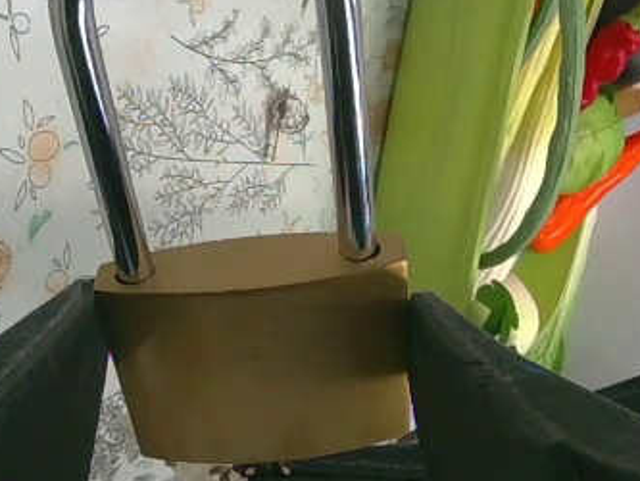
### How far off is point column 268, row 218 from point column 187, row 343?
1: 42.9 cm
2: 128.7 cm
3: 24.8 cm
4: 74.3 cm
3

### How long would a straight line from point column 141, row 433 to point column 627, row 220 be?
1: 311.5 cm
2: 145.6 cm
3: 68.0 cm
3

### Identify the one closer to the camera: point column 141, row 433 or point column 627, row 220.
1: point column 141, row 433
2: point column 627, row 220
1

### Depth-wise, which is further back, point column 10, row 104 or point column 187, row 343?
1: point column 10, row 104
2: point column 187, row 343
1

